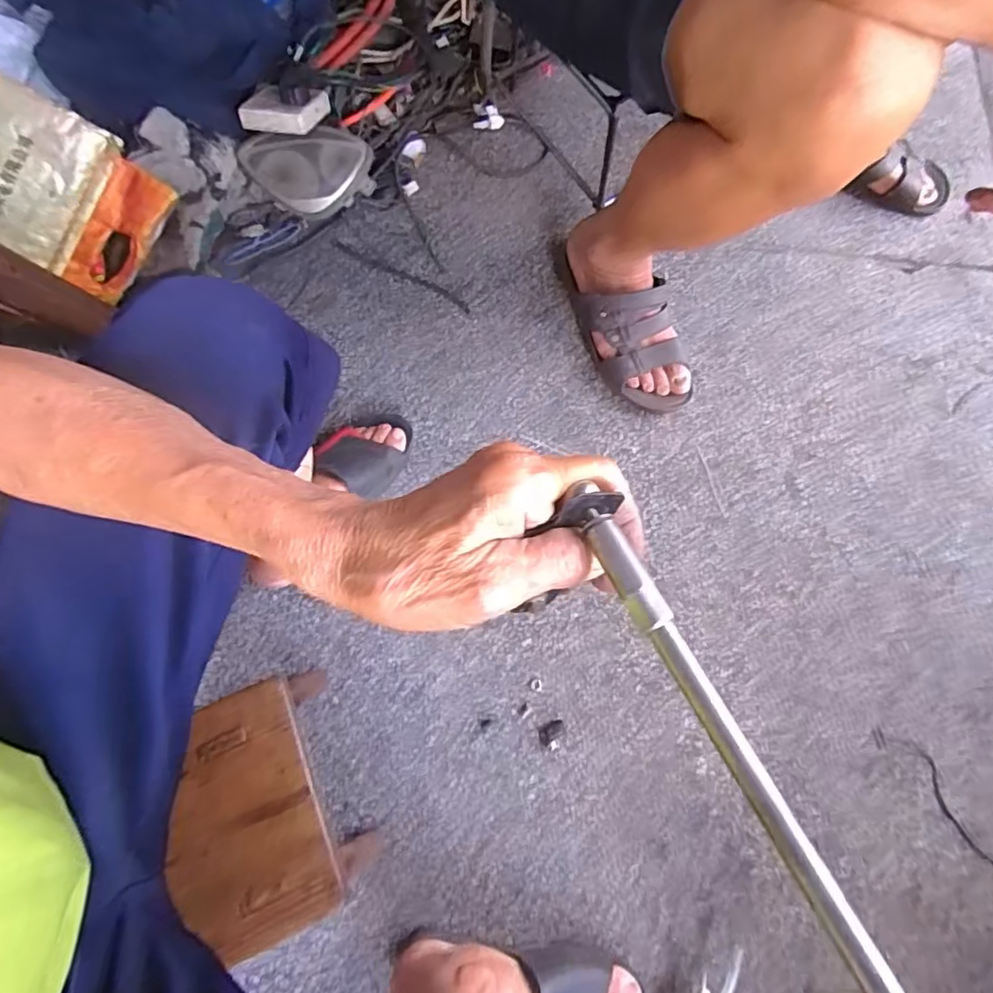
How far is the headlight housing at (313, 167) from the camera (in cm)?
80.7
